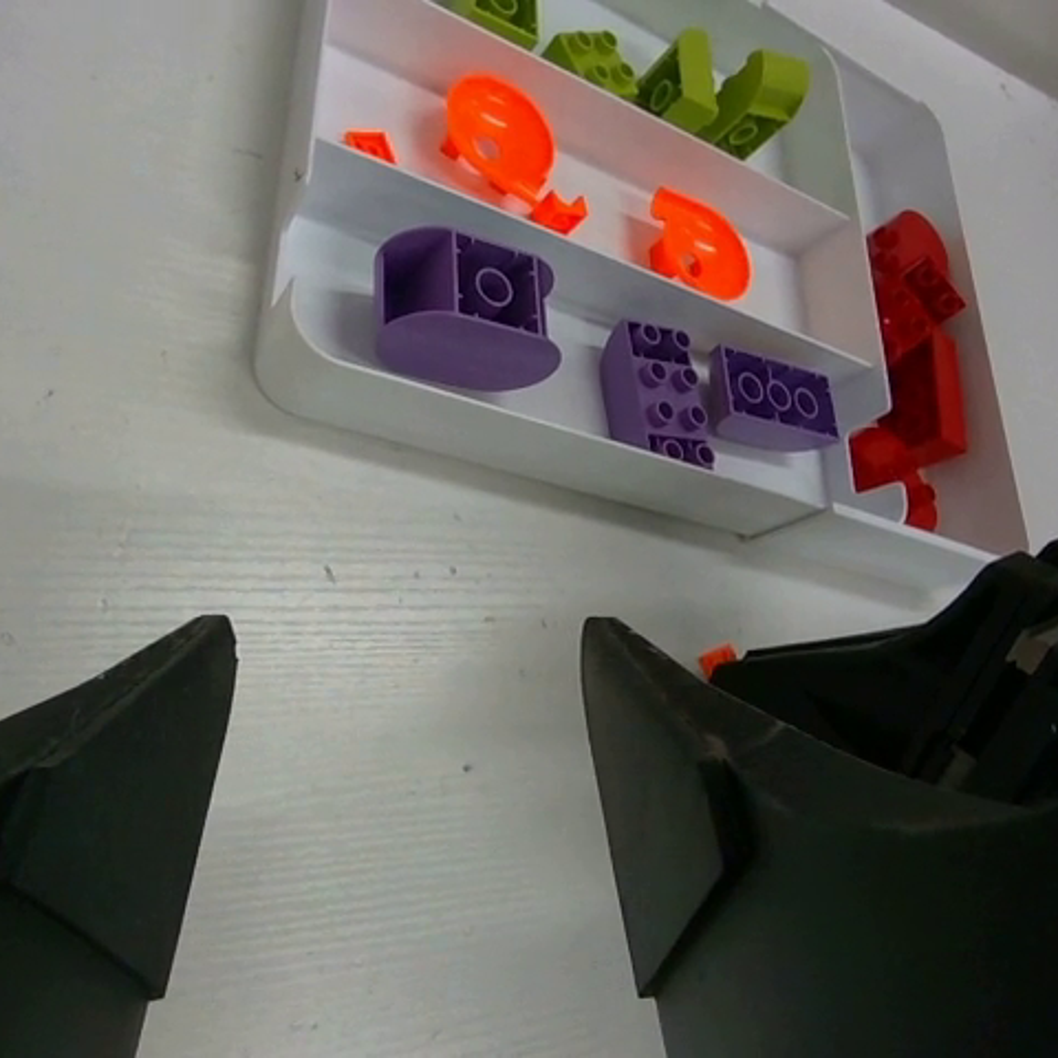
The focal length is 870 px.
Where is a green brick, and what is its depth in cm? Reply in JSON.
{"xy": [587, 54], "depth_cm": 36.2}
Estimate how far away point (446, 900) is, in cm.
25.0
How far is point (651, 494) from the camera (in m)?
0.316
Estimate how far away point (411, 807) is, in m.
0.253
